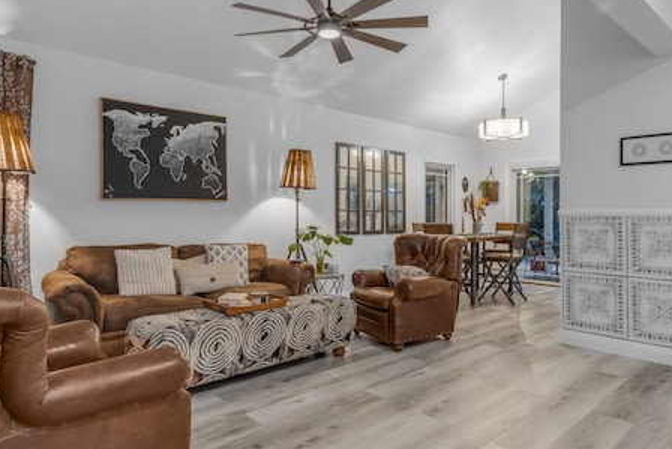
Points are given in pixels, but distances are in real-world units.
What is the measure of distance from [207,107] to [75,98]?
49.2 inches

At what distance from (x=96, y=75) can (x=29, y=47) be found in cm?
53

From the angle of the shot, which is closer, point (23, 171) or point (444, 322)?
point (23, 171)

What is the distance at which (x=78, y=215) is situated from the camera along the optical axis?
426cm

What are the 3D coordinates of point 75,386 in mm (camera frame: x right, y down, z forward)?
(-934, 582, 1713)

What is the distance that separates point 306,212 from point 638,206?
11.8 ft

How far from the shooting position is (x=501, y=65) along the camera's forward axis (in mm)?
6060

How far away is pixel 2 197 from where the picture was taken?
3.70 meters

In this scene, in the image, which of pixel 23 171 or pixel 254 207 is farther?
pixel 254 207

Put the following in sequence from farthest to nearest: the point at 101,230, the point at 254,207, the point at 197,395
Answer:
the point at 254,207 → the point at 101,230 → the point at 197,395

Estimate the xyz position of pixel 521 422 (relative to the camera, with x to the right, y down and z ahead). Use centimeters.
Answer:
(101, 108, 250)

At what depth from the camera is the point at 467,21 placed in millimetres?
4906

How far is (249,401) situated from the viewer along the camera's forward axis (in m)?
2.86

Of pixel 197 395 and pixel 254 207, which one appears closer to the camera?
pixel 197 395

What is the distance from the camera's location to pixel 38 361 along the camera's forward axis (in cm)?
157

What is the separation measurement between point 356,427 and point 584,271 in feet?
8.61

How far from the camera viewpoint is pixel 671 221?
3.47 meters

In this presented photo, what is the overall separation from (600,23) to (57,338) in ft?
14.5

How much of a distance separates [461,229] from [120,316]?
5.93 m

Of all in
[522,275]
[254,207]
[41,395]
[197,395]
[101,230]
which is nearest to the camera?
[41,395]

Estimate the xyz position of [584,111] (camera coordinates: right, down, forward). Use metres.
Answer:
(2.16, -0.98, 3.92)

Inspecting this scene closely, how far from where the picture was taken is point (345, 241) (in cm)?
552

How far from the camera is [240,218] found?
17.3 ft
